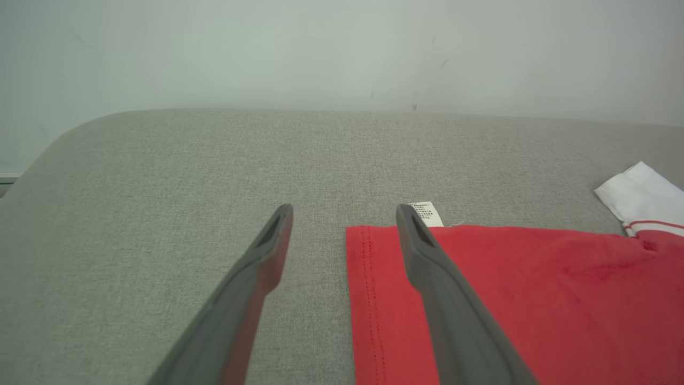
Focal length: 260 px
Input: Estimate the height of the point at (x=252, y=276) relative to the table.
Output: Approx. 10.7 cm.
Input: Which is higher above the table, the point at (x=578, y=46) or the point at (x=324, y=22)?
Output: The point at (x=324, y=22).
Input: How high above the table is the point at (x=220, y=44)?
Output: Approx. 1.8 cm.
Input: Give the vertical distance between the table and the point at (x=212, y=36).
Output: Approx. 3.0 cm.
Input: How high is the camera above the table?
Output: Approx. 17.9 cm.
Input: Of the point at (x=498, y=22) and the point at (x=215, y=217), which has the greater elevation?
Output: The point at (x=498, y=22).
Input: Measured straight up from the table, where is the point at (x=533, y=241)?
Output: Approx. 0.0 cm.
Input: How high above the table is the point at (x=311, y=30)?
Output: Approx. 3.4 cm.
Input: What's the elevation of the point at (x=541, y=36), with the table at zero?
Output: Approx. 3.0 cm.
